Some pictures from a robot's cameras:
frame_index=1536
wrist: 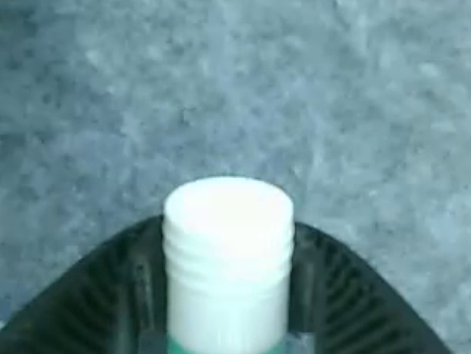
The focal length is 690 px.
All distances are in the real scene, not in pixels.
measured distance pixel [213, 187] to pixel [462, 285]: 56 millimeters.
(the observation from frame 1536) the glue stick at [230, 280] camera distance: 112 millimeters.
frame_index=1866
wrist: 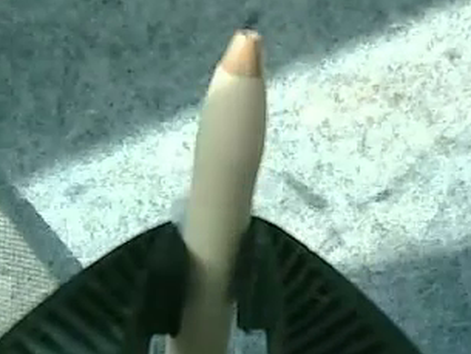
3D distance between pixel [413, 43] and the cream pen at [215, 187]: 115 millimeters.
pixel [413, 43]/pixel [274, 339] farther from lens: Pixel [413, 43].
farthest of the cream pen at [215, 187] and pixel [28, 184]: Pixel [28, 184].
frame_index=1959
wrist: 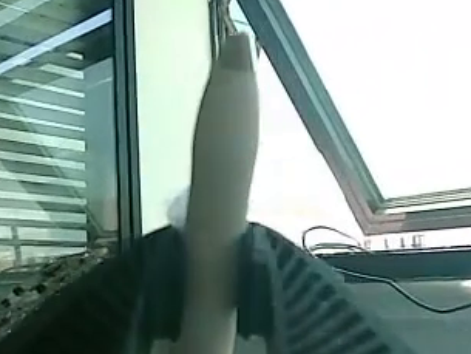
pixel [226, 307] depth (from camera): 125 millimeters.
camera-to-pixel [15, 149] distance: 804 millimeters.
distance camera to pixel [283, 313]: 104 millimeters.
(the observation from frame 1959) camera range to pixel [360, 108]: 1073 millimeters.
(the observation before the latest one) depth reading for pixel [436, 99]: 207 millimeters.
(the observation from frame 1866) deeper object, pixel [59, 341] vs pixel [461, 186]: Pixel [461, 186].
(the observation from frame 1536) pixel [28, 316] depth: 101 millimeters.
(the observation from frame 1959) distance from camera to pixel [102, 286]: 110 millimeters.
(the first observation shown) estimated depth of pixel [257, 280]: 113 millimeters.
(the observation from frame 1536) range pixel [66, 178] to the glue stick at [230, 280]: 44 millimeters.
